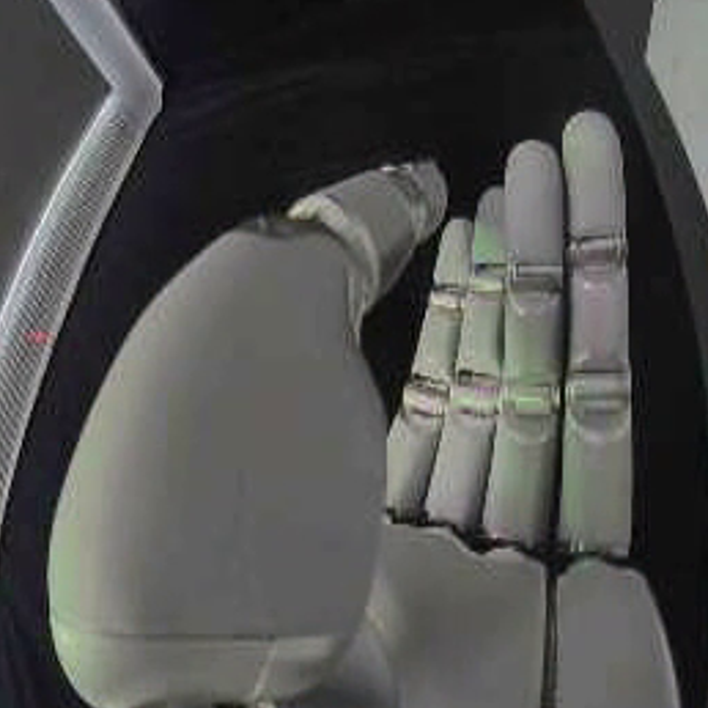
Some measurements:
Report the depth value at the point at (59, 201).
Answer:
approximately 1.177 m
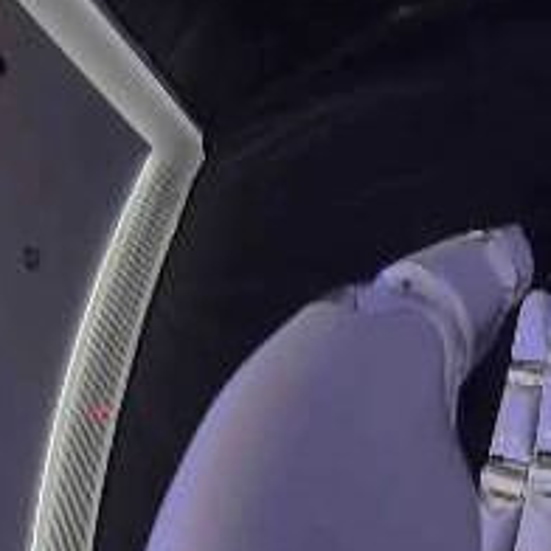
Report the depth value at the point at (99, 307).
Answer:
approximately 1.566 m
